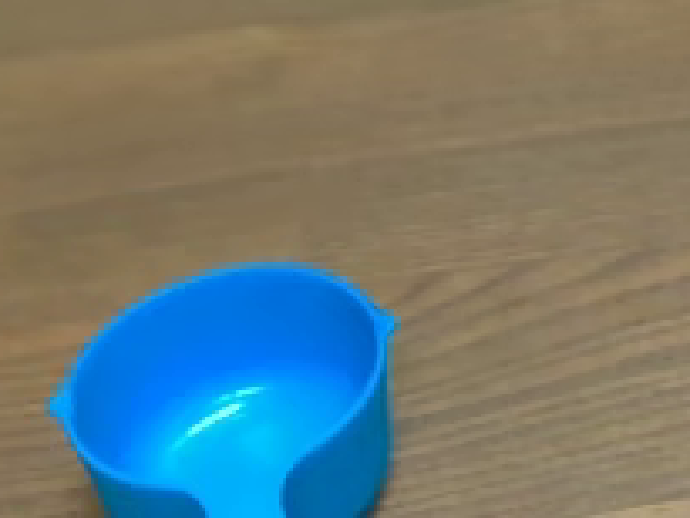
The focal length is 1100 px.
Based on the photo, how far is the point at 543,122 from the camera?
0.476m

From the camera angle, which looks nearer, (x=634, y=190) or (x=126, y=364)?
(x=126, y=364)

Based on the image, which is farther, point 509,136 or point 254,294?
point 509,136

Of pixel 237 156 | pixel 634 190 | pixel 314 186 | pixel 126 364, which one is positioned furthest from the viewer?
pixel 237 156

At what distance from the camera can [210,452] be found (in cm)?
33.9

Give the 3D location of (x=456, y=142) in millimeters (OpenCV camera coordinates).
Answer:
(49, -51, 474)

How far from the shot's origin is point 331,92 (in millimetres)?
530

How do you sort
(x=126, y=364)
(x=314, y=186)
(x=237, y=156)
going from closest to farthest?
(x=126, y=364)
(x=314, y=186)
(x=237, y=156)

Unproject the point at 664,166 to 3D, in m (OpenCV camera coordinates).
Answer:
(0.130, -0.037, 0.433)

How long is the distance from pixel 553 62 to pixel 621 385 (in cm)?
22.9

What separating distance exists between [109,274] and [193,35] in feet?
0.717

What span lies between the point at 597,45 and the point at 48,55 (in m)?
0.297

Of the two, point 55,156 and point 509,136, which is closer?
point 509,136

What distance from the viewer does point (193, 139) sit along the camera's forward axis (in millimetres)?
512

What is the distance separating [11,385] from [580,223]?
0.207 m

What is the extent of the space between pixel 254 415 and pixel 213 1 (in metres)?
0.324

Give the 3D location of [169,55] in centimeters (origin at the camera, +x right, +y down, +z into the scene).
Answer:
(-9.1, -10.8, 58.9)

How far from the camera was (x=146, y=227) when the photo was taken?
45.7cm

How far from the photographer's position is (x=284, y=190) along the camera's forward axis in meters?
0.464

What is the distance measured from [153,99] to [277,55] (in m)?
0.067

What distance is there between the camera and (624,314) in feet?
1.198

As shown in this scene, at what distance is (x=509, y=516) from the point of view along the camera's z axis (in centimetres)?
30.7

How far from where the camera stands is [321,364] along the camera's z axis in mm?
338
